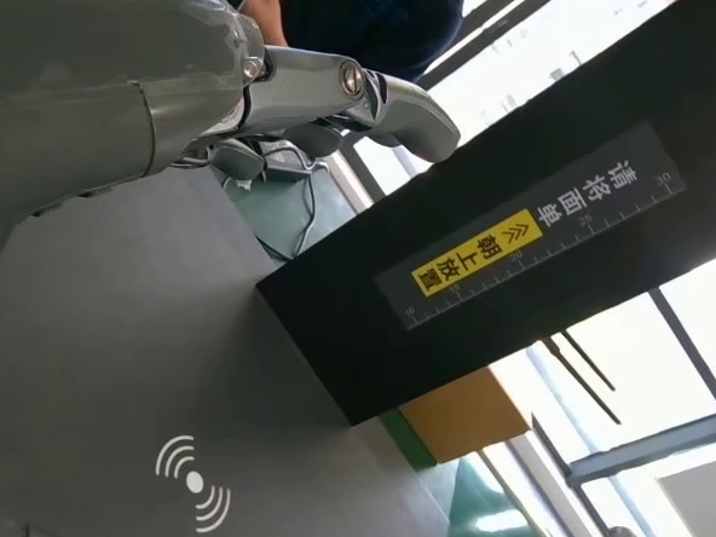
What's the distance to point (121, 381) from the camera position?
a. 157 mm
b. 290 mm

b. 290 mm

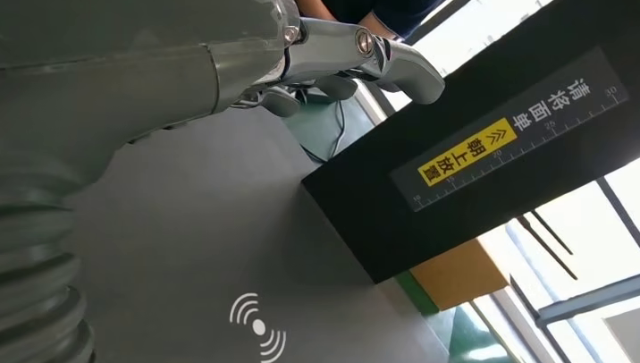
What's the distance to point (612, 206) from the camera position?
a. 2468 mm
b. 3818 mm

a. 2468 mm

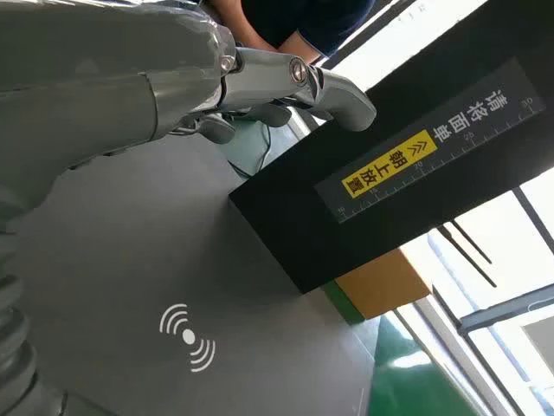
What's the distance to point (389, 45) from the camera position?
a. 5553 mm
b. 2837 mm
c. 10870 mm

b. 2837 mm

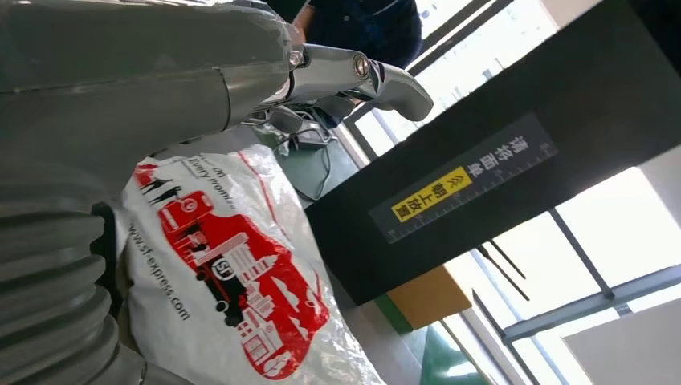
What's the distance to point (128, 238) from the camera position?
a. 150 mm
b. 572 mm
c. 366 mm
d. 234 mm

d. 234 mm

